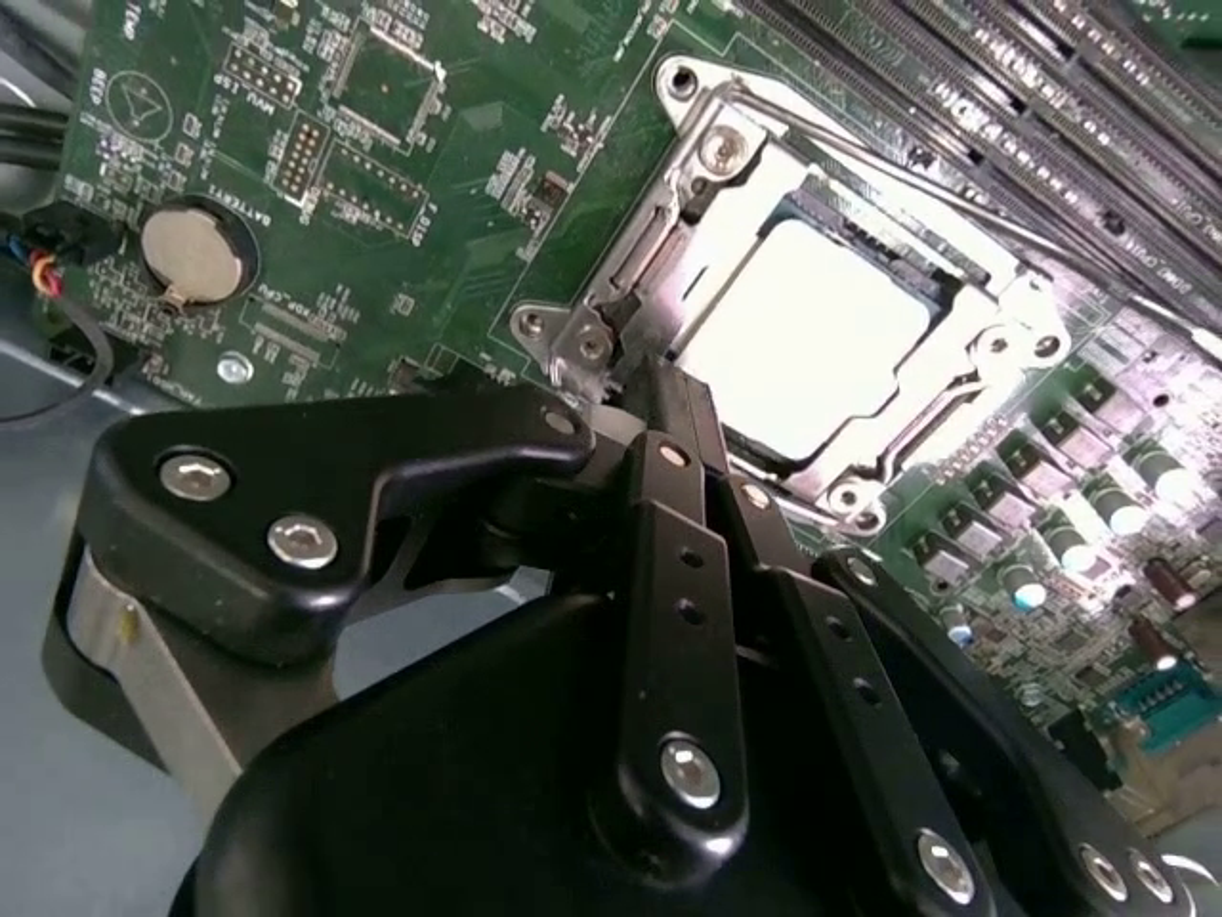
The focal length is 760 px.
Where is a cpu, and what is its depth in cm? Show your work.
Position in the image: (823, 354)
Endpoints: (742, 431), (867, 262)
Size in the image = sqrt((867 - 742)**2 + (431 - 262)**2) = 210 px
Real size ~ 4.3 cm
Depth = focal length * real size / size in the image = 760 * 4.3 / 210 = 15.6 cm
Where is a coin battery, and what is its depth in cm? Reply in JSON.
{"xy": [191, 253], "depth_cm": 15.1}
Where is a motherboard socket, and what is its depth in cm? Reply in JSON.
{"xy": [631, 289], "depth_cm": 15.1}
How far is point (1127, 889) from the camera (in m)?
0.08
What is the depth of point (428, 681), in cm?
6.8
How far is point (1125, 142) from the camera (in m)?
0.14
